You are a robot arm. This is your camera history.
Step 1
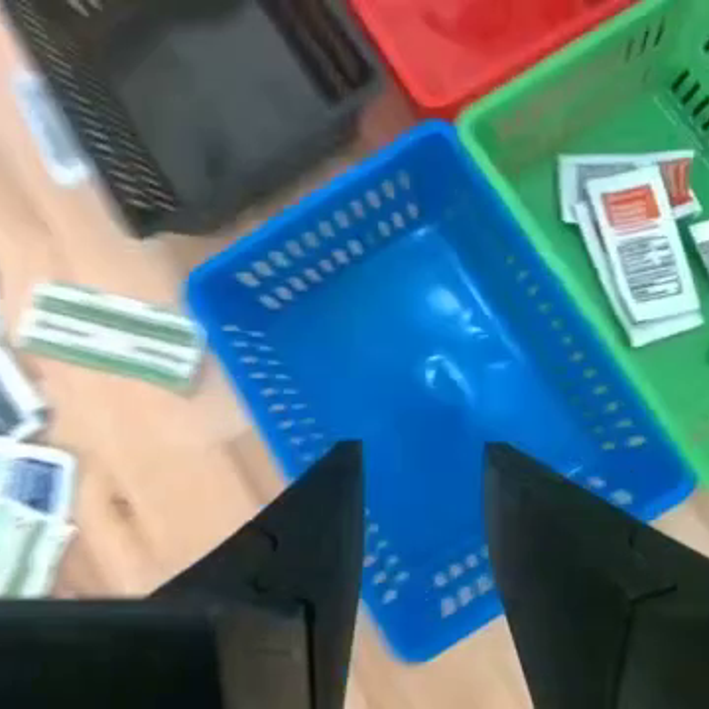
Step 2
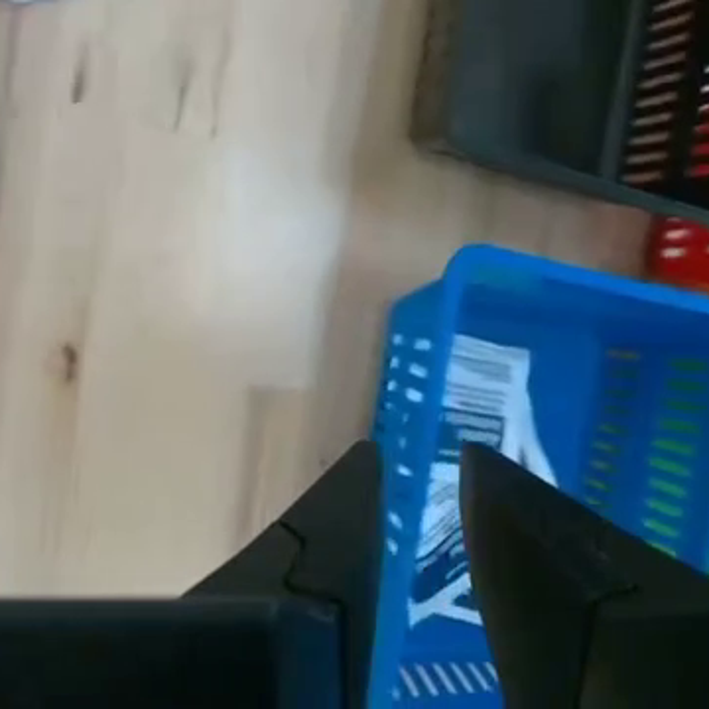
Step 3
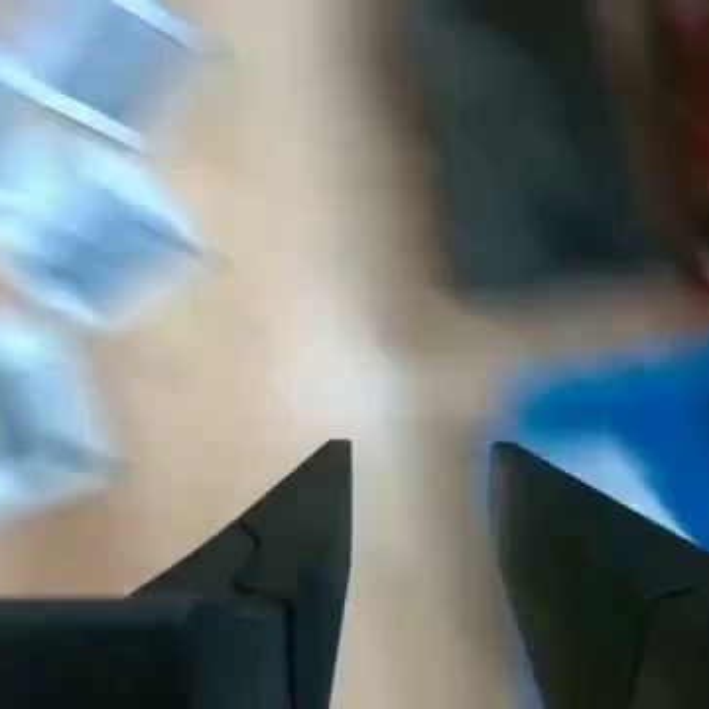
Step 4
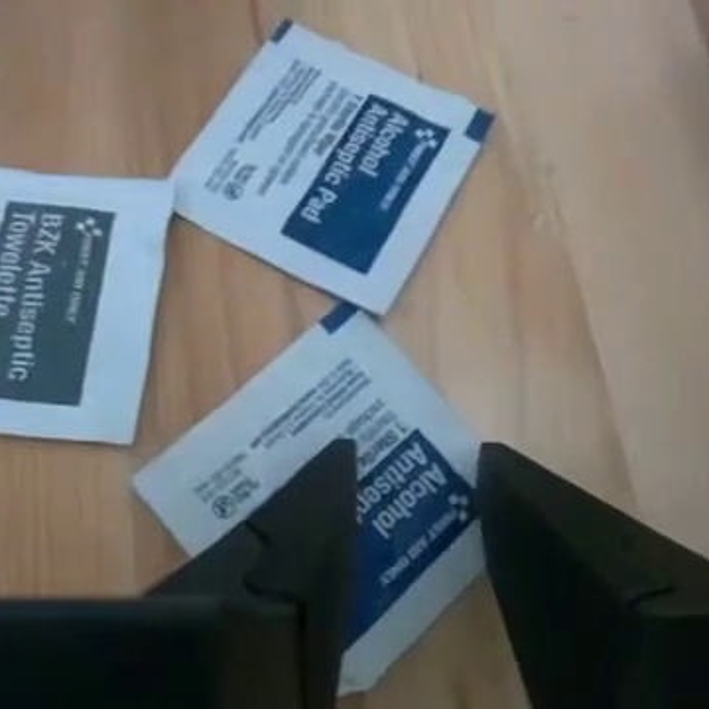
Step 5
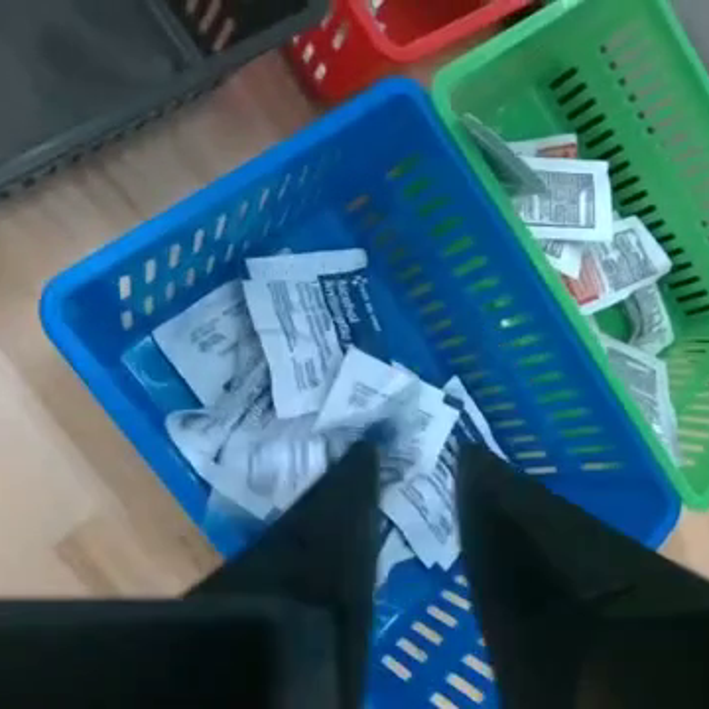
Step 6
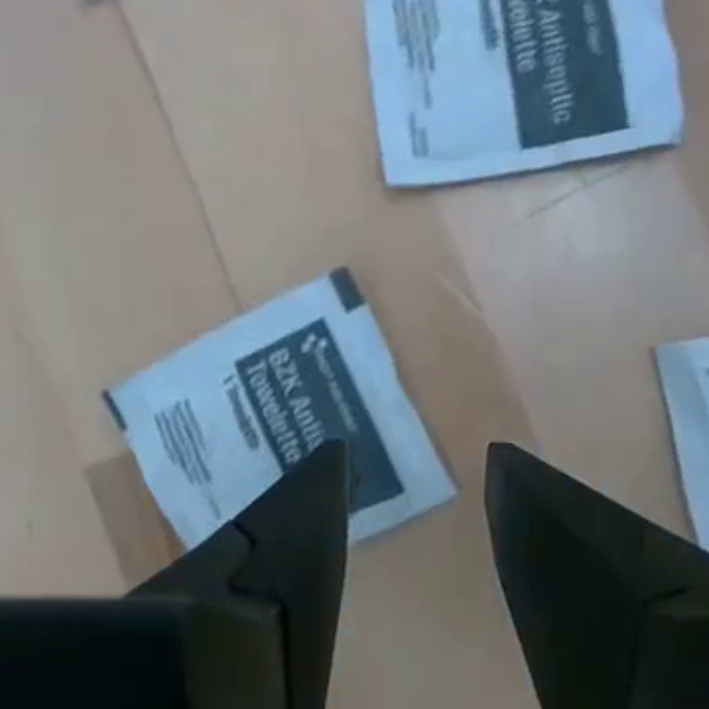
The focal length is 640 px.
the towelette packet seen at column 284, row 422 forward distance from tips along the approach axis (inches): 0.7
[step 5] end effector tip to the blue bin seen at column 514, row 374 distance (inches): 4.1
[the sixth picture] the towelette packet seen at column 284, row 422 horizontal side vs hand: left
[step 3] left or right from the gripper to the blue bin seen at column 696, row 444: right
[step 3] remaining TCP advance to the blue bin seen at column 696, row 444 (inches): 4.0
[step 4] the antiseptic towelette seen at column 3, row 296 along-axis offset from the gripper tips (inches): 0.6
